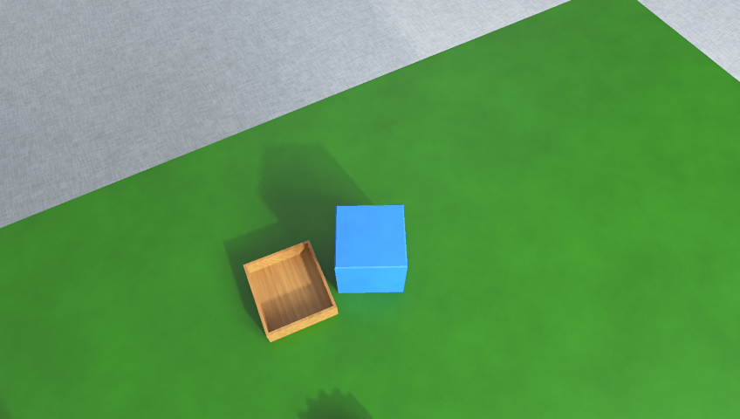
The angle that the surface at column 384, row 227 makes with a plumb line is 90°.
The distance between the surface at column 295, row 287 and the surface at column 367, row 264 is 8.2 centimeters.
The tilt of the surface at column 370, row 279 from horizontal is 90°.
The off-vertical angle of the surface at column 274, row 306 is 90°.
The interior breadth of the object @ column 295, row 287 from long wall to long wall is 5.5 centimeters.
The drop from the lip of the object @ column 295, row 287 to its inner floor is 1.5 centimeters.
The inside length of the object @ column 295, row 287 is 6.2 centimeters.
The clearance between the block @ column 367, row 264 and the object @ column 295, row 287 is 0.7 centimeters.
